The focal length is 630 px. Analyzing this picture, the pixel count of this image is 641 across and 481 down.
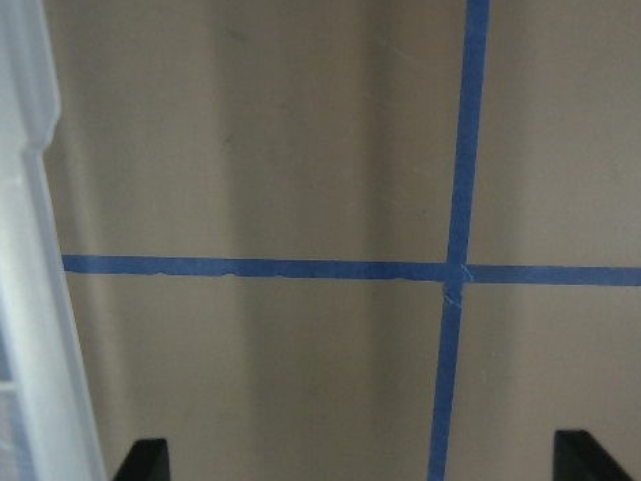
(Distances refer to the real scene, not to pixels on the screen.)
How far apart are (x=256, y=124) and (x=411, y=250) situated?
9.9 cm

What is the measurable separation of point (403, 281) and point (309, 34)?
5.15 inches

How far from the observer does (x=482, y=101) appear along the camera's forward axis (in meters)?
0.291

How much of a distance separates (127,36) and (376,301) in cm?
17.7

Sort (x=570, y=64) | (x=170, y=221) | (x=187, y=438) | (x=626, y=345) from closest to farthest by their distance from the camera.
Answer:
(x=570, y=64), (x=170, y=221), (x=626, y=345), (x=187, y=438)

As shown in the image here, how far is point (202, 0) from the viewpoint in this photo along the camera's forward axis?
277 millimetres

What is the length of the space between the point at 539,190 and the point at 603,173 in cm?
3.1

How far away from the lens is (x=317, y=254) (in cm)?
32.0

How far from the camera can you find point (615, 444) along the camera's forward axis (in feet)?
1.175

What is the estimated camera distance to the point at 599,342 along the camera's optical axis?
13.19 inches

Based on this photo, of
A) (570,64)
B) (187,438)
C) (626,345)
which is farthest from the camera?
(187,438)

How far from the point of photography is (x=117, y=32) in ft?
0.927

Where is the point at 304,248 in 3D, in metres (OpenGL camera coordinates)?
(-0.008, -0.004, -0.319)

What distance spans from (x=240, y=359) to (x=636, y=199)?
0.217 meters

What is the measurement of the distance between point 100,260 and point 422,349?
0.175 m

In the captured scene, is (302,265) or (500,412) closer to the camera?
(302,265)

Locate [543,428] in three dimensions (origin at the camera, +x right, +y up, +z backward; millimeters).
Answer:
(124, -104, -355)

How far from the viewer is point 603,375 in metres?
0.342

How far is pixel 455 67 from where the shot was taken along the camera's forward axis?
285 millimetres

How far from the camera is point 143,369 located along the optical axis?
34.6cm

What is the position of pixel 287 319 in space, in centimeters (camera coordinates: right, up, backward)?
(-1.7, -4.2, -33.4)

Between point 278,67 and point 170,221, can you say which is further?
point 170,221

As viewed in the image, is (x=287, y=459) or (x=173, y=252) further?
(x=287, y=459)
